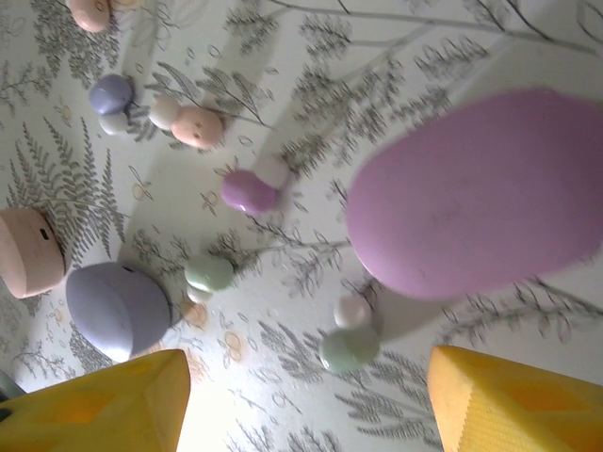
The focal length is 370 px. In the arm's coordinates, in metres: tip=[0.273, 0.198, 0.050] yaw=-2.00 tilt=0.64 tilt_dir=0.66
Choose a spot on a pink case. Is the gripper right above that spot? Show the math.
Pink case: at (32, 266)
Going straight down, the gripper lands at: (360, 322)
Error right in the picture ≈ -0.208 m
Error up in the picture ≈ -0.006 m, after correcting for the viewing angle (in raw pixels, the point is above the landing spot)
Picture right, in the arm's axes = (cos(yaw), sin(yaw)) = (cos(-2.00), sin(-2.00)) = (-0.416, -0.909)
Picture up, in the arm's axes = (-sin(yaw), cos(yaw)) = (0.909, -0.416)
Move = error right · picture right + error up · picture up = -0.208 · (-0.416, -0.909) + (-0.006) · (0.909, -0.416) = (0.081, 0.192) m
New position = tip + move = (0.273, 0.198) + (0.081, 0.192) = (0.354, 0.390) m
Length of the move = √(0.081² + 0.192²) = 0.208 m
Lined up (within 0.02 m)? 0.208 ≥ 0.02, so no
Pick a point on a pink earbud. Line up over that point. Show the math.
Pink earbud: at (193, 124)
Going straight down, the gripper lands at: (360, 322)
Error right in the picture ≈ -0.063 m
Error up in the picture ≈ 0.066 m
Picture right, in the arm's axes = (cos(yaw), sin(yaw)) = (cos(-2.00), sin(-2.00)) = (-0.416, -0.909)
Picture up, in the arm's axes = (-sin(yaw), cos(yaw)) = (0.909, -0.416)
Move = error right · picture right + error up · picture up = -0.063 · (-0.416, -0.909) + 0.066 · (0.909, -0.416) = (0.086, 0.030) m
New position = tip + move = (0.273, 0.198) + (0.086, 0.030) = (0.359, 0.228) m
Length of the move = √(0.086² + 0.030²) = 0.091 m
Lined up already (within 0.02 m)? 0.091 ≥ 0.02, so no
